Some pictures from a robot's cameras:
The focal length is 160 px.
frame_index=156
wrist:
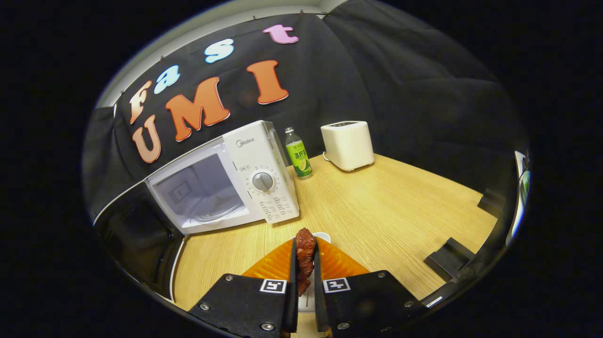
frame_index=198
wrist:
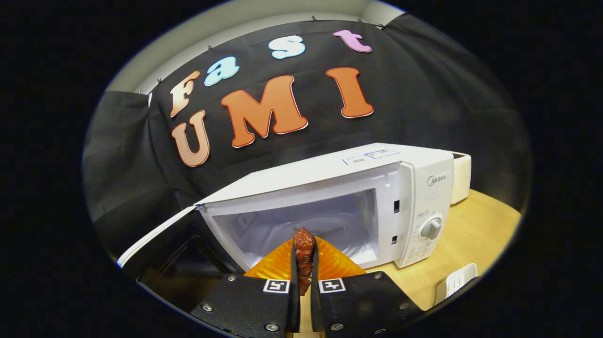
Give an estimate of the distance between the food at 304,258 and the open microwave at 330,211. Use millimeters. 398 mm
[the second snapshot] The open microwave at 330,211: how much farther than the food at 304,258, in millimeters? 380 mm
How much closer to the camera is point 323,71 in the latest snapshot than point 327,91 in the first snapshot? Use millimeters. 152 mm
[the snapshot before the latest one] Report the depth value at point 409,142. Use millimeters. 655 mm
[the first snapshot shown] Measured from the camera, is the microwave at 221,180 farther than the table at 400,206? yes
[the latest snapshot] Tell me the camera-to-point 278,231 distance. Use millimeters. 430 mm
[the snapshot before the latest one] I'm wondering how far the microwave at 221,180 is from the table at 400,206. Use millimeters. 609 mm
